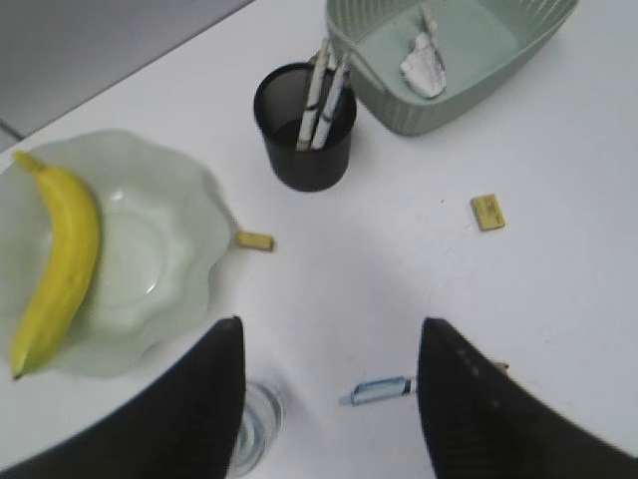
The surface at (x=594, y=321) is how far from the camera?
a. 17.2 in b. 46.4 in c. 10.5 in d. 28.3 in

a. 17.2 in

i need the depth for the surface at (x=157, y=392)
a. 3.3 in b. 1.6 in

a. 3.3 in

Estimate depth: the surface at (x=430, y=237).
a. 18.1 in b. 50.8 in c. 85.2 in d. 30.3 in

a. 18.1 in

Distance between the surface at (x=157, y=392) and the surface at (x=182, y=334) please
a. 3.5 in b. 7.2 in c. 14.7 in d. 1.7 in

c. 14.7 in

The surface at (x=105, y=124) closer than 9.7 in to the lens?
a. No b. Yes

a. No

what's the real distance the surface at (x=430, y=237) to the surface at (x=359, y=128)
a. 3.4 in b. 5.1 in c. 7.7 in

b. 5.1 in

